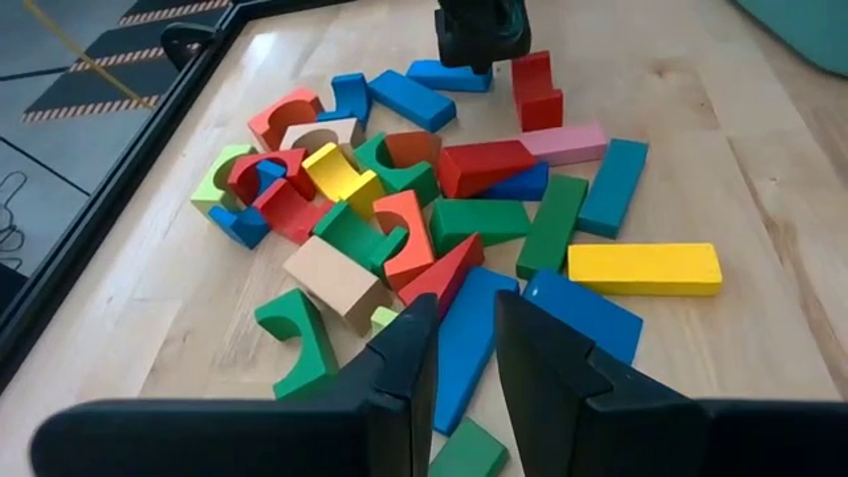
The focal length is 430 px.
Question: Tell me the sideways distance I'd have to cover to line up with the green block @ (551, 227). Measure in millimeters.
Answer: Right by 64 mm.

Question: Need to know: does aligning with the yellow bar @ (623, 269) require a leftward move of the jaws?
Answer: Nope.

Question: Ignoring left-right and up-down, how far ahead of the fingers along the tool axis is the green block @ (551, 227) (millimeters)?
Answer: 150 mm.

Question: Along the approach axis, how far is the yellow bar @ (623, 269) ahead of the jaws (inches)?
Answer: 4.6 in.

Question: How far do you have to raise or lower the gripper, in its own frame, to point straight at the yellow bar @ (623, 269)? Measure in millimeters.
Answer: Down by 37 mm.

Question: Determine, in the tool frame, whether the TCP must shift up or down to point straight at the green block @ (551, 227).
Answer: Down.

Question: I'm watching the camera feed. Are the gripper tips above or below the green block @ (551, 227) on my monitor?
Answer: Below.

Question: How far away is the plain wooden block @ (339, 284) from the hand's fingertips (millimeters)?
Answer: 152 mm.

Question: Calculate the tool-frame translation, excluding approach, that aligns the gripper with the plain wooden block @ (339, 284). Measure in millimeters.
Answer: Left by 61 mm, down by 52 mm.

